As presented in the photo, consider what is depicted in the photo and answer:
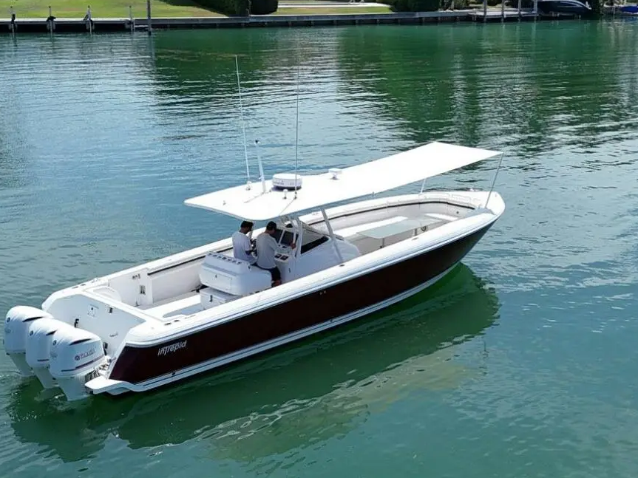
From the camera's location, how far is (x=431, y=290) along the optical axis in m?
19.7

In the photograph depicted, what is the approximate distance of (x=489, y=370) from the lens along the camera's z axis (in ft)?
53.8

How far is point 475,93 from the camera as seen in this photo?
46.6 metres

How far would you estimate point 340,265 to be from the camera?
17.1m

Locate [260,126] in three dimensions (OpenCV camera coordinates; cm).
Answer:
(-236, -452, 3822)

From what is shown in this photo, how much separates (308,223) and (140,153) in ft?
48.8

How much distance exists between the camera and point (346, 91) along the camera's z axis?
47076 mm

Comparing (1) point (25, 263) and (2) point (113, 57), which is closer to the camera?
(1) point (25, 263)

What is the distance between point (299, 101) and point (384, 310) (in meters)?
26.7

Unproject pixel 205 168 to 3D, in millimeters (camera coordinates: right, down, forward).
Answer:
(-3656, -2242, 30318)

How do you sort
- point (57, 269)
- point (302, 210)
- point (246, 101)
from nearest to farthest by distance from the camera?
point (302, 210) < point (57, 269) < point (246, 101)

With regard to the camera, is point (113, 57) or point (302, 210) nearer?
point (302, 210)

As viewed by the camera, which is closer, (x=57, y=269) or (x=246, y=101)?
(x=57, y=269)

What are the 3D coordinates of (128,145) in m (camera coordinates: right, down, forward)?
(-6.84, -3.35, 33.88)

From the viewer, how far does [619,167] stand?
30410 millimetres

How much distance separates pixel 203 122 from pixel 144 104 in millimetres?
5495

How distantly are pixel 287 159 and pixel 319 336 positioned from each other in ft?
49.1

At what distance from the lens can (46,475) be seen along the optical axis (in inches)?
508

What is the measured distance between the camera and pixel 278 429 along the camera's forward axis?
563 inches

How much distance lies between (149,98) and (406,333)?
2981 centimetres

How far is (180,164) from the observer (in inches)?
1215

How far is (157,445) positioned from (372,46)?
5907 cm

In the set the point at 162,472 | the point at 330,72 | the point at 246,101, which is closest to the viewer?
the point at 162,472
